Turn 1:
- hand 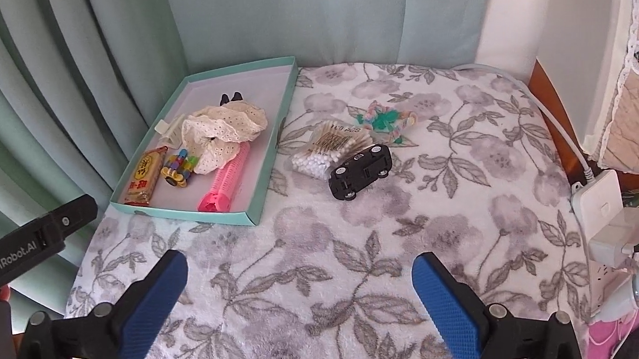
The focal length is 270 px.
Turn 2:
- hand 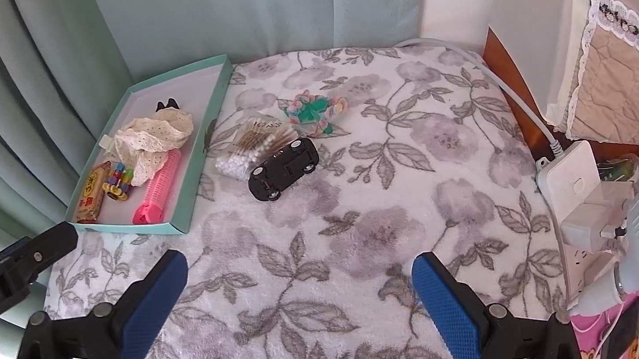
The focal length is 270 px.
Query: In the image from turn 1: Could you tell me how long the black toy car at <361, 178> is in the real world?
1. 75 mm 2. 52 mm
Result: 1.
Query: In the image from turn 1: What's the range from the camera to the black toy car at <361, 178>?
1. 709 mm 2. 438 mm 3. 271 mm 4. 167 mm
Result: 3.
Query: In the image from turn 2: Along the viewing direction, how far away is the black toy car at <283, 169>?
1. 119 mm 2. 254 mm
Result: 2.
